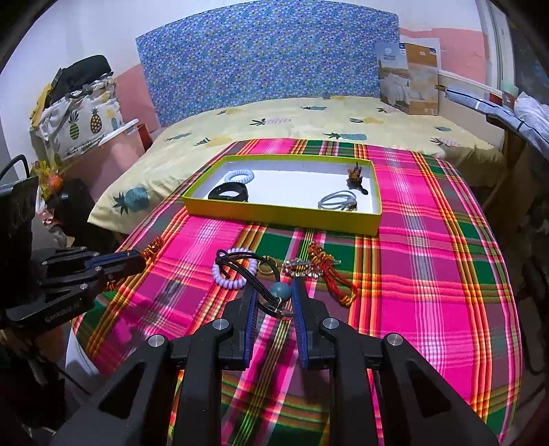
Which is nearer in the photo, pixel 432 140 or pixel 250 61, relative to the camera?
pixel 432 140

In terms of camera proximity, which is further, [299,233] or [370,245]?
[299,233]

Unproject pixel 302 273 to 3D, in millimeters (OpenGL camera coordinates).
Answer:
(30, -44, -212)

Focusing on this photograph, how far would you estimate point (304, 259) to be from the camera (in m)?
0.229

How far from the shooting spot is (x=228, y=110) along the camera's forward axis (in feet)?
4.024

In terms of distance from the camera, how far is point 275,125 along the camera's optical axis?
88.2 centimetres

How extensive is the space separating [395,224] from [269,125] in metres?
0.825

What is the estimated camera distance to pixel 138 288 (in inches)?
8.62

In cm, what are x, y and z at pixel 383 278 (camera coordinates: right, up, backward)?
(11.4, -5.0, -19.3)

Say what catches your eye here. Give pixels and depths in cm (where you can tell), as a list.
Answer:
- red knotted cord (331,271)
- teal bead (280,290): 11.9 cm
- plaid cloth (429,274): 18.4 cm
- lilac coil bracelet (233,273)
- gold ring (266,268)

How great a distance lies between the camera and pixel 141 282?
0.226 metres

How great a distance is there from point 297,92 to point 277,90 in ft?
0.471

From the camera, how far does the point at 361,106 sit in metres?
1.116

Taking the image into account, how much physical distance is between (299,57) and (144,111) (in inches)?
46.35

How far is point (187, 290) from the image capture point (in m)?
0.214

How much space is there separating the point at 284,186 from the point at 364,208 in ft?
0.438

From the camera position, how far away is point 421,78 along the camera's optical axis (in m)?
0.821

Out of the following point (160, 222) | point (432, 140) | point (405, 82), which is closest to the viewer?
point (160, 222)
